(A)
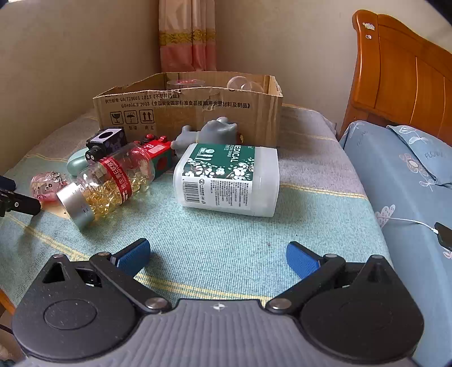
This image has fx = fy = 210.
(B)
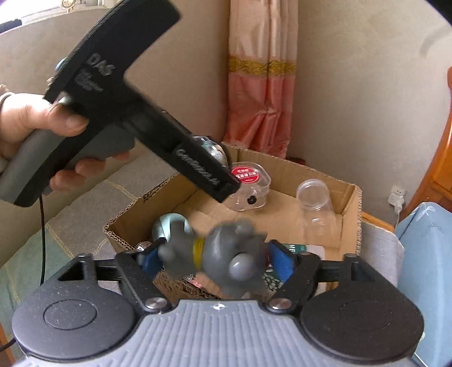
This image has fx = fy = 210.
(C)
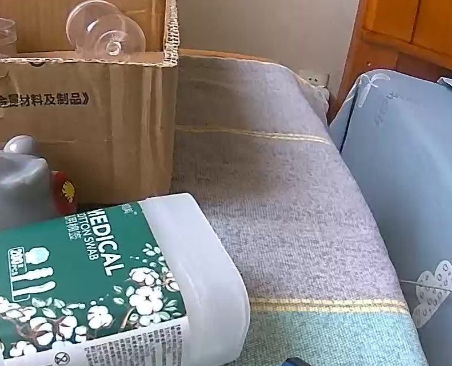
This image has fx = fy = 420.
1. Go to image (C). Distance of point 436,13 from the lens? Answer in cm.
Its depth is about 83.8 centimetres.
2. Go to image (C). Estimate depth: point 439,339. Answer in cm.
I'd estimate 49.2 centimetres.
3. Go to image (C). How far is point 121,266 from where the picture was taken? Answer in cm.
I'd estimate 12.4 centimetres.
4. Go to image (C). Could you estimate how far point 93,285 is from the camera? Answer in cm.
Approximately 11.6 centimetres.
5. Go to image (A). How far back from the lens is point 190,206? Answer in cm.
Somewhere near 17.5 centimetres.
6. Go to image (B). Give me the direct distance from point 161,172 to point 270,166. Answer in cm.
Around 20.5 centimetres.
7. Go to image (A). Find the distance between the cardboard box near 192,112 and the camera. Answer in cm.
About 22.9 centimetres.
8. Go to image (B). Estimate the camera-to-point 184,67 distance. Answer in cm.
The camera is 51.3 centimetres from point 184,67.
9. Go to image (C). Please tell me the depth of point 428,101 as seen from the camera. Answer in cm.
Somewhere near 79.4 centimetres.
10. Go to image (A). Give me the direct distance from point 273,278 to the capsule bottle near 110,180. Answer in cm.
Just about 14.8 centimetres.
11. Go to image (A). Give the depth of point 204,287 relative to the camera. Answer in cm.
Roughly 12.8 centimetres.
